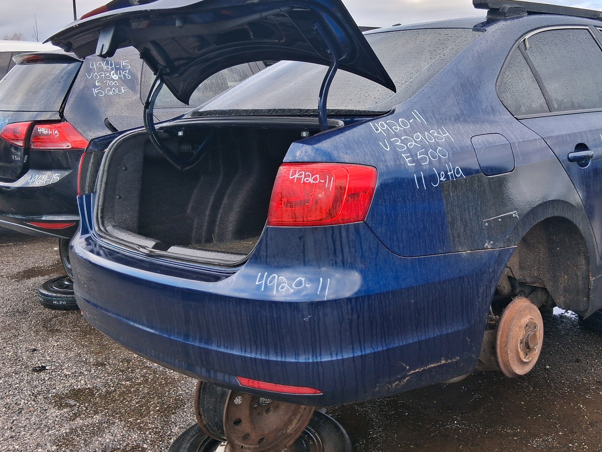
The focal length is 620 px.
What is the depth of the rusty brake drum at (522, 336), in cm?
228.6
